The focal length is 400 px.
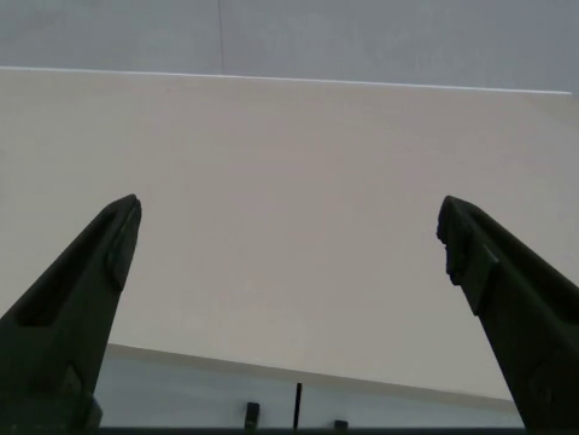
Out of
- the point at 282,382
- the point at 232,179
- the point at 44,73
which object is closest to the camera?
the point at 282,382

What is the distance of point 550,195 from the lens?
410 mm

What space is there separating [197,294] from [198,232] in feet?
0.22

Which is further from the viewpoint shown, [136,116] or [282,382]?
[136,116]

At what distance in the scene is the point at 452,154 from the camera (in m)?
0.46

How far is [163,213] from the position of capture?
0.38 metres

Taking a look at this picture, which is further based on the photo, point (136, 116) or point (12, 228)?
point (136, 116)

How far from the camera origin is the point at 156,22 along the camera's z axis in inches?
26.02

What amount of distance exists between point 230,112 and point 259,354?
33.4 cm

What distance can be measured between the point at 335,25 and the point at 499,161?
0.34 metres

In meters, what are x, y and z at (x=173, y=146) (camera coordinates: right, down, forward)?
(-0.138, -0.083, 0.457)

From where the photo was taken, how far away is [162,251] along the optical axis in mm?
342

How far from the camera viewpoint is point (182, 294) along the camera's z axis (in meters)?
0.31

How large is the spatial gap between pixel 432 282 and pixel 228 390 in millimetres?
184

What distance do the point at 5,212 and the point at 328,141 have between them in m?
0.35

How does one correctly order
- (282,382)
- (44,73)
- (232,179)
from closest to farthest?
(282,382) < (232,179) < (44,73)

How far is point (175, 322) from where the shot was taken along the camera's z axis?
29.9 cm

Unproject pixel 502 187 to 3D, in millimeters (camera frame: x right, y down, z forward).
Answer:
(216, -30, 415)

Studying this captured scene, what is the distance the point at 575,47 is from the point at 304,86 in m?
0.42

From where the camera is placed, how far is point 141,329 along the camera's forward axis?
29.6cm

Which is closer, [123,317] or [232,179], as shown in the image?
[123,317]

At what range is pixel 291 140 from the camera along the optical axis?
0.47 metres

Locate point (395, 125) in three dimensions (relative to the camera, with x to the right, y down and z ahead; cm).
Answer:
(13.0, -11.5, 50.2)
